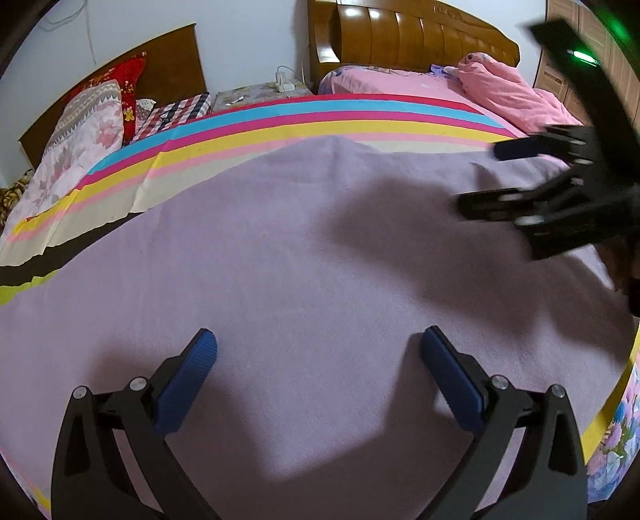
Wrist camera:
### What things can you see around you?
Beds, pillows, striped sheet, lilac cloth, pink blanket, grippers

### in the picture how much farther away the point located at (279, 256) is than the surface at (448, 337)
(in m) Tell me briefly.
Around 0.032 m, I think.

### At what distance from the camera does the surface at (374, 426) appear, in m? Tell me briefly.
Maybe 0.093 m.

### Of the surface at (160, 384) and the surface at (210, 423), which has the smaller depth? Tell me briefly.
The nearer one is the surface at (160, 384).

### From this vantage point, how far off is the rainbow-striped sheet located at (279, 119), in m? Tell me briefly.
0.295 m, roughly.

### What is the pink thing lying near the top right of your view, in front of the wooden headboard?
A crumpled pink blanket

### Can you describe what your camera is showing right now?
A lilac cloth is spread over a colourful striped bed sheet, with another gripper at the right and a second bed with pink bedding in the background.

